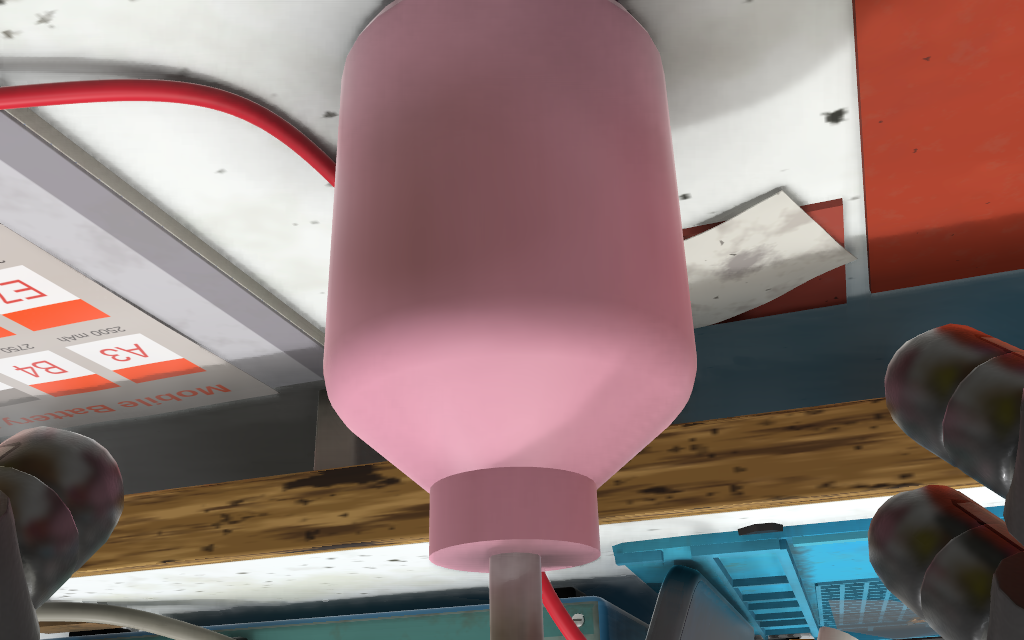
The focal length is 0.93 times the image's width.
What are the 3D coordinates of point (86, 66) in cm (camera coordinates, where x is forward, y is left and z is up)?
(20.3, 9.1, 5.4)

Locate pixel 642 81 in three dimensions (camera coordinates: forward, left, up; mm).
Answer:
(183, -25, 46)

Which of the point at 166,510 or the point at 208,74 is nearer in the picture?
the point at 208,74

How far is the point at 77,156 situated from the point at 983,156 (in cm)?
22.2

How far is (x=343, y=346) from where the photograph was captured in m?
0.16

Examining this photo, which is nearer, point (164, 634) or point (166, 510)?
point (166, 510)

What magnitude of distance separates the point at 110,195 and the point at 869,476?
207 millimetres

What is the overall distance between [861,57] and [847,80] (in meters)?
0.01

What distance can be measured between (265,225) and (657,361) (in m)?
0.14

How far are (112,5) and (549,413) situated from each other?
0.12 metres

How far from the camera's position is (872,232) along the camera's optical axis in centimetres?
27.2

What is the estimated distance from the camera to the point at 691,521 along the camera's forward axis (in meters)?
0.27

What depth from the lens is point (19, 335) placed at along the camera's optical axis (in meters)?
0.31

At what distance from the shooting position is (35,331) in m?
0.31

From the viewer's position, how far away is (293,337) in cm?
31.9

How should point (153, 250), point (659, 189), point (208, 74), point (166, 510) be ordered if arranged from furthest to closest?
point (166, 510)
point (153, 250)
point (208, 74)
point (659, 189)

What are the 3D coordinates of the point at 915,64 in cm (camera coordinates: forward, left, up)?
(20.6, -8.7, 5.5)

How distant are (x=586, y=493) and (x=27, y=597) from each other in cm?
8.8

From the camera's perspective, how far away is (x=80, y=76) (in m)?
0.21

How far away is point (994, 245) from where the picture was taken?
0.28 m

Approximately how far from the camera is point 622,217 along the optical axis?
0.534 ft

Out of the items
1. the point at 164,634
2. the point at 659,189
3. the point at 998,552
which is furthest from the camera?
the point at 164,634

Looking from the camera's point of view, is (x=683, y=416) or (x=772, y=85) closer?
(x=772, y=85)
